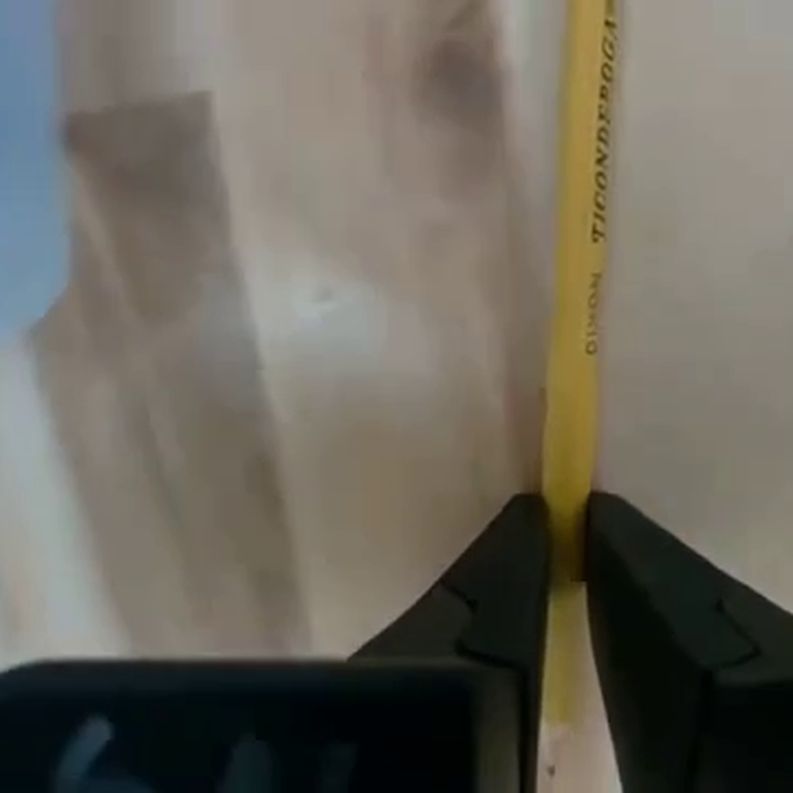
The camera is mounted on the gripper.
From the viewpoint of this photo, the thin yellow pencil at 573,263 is 9.3 cm away.
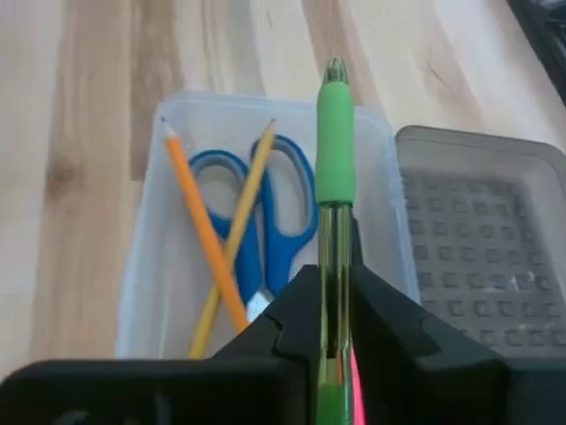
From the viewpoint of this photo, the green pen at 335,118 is 10.4 cm away.
